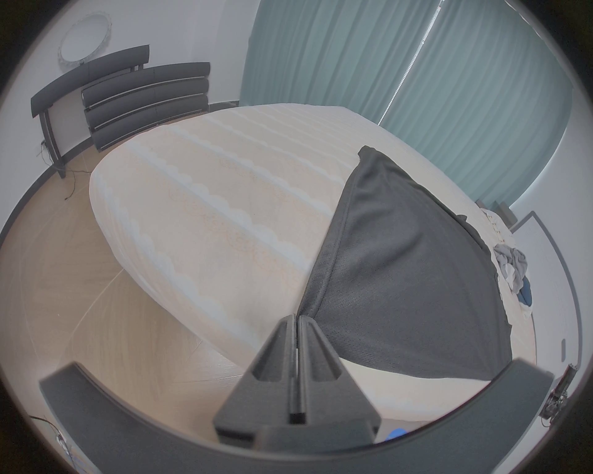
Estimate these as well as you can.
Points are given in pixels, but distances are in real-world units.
distance from the spot at x=288, y=112 to the spot at x=431, y=269 is roughly 54.5 cm
The spot at x=431, y=269 is at a depth of 16.6 cm.
From where the picture was taken, the spot at x=279, y=301 is about 11.7 cm away.
From the lens, the spot at x=203, y=156 is about 18.6 cm away.
